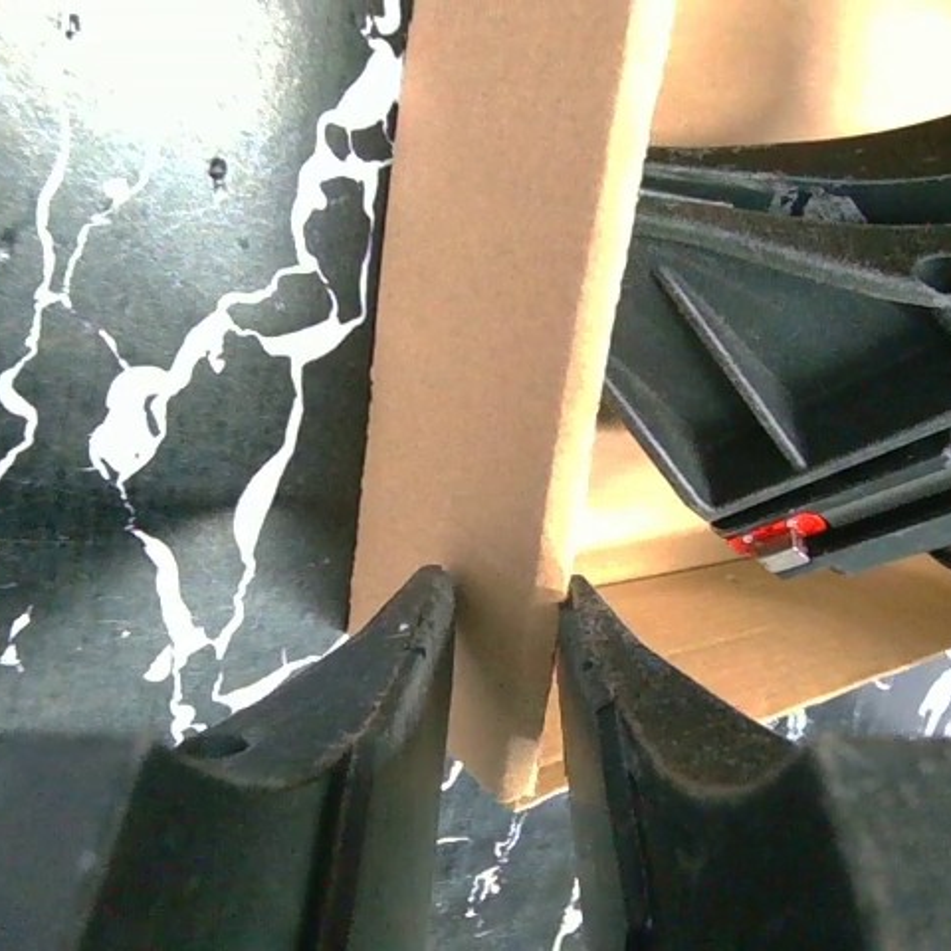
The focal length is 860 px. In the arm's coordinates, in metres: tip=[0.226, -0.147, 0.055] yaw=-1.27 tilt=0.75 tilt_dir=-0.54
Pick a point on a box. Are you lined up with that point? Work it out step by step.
Box: pixel (514, 490)
Spot straight below the gripper: (387, 501)
Offset right in the picture ≈ -0.004 m
Offset up in the picture ≈ 0.023 m
Picture right, in the arm's axes = (cos(yaw), sin(yaw)) = (cos(-1.27), sin(-1.27)) = (0.296, -0.955)
Picture up, in the arm's axes = (-sin(yaw), cos(yaw)) = (0.955, 0.296)
Move = offset right * picture right + offset up * picture up = -0.004 * (0.296, -0.955) + 0.023 * (0.955, 0.296) = (0.021, 0.011) m
Target = tip + move = (0.226, -0.147) + (0.021, 0.011) = (0.247, -0.136) m
Distance to move = sqrt(0.021^2 + 0.011^2) = 0.024 m
Lined up (within 0.02 m)? 0.024 >= 0.02, so no
